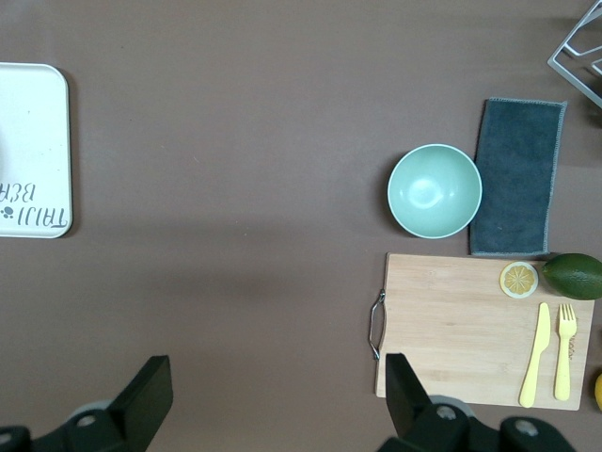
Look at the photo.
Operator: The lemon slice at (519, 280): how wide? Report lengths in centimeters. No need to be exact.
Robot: 6cm
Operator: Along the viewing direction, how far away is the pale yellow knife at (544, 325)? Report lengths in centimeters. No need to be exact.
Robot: 57cm
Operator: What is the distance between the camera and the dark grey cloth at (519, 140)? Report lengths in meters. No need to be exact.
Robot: 0.55m
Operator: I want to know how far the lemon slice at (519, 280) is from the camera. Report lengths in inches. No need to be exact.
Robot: 22in
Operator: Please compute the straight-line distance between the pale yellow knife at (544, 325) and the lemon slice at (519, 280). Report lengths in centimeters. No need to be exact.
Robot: 9cm
